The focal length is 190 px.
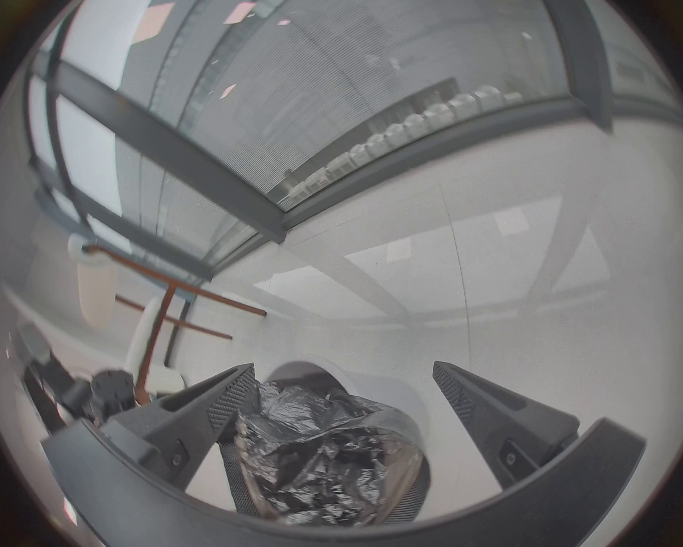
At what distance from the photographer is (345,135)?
1.927ft

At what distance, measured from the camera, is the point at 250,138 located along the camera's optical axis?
614 millimetres

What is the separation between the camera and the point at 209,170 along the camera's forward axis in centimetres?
67.8

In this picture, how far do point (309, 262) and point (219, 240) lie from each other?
0.98 meters

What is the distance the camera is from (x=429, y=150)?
51.6 centimetres

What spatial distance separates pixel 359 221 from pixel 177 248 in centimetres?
186.6

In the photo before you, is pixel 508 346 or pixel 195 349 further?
pixel 195 349

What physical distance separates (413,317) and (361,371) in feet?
0.57

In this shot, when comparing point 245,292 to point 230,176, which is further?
point 245,292

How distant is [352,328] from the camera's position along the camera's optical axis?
47.4 centimetres

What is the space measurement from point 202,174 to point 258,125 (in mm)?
335

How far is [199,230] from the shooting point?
118.1 centimetres

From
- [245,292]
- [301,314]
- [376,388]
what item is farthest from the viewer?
[245,292]

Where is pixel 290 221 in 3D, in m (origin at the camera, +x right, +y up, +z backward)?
(-0.264, 0.267, -0.929)

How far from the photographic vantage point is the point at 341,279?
1.899ft

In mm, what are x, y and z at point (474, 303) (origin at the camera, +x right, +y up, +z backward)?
(258, -58, -316)

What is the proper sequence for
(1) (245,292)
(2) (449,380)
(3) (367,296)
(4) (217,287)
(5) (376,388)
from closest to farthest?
(2) (449,380)
(5) (376,388)
(3) (367,296)
(1) (245,292)
(4) (217,287)

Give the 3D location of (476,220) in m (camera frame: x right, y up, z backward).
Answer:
(0.316, 0.124, -0.374)

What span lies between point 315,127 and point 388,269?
1.845ft

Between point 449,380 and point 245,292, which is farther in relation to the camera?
point 245,292

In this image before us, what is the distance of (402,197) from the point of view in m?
0.56

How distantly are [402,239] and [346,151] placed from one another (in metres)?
0.43

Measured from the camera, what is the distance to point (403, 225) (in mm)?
512
